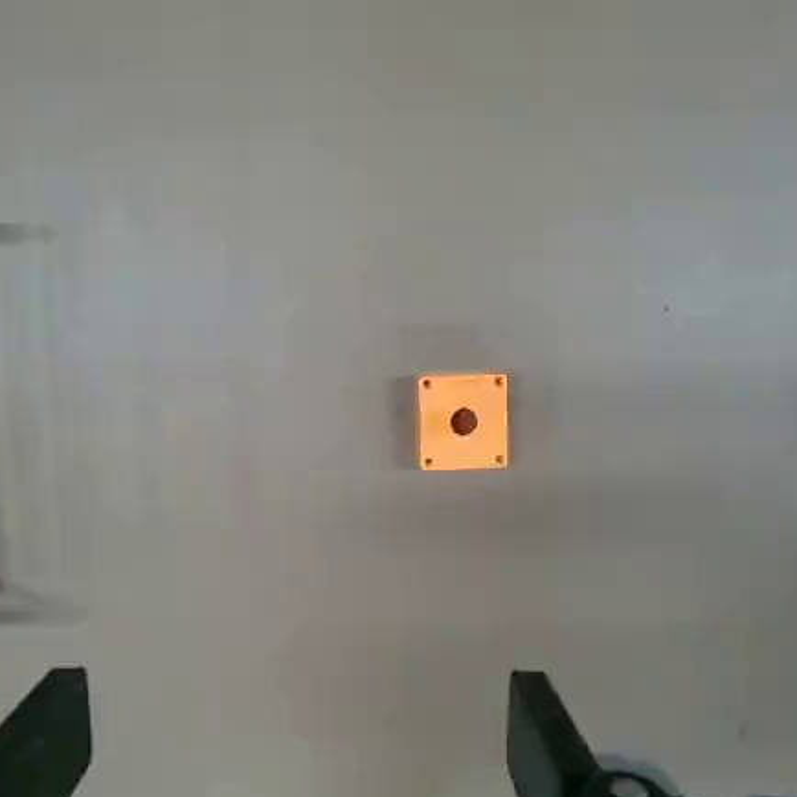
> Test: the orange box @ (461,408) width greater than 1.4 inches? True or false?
True.
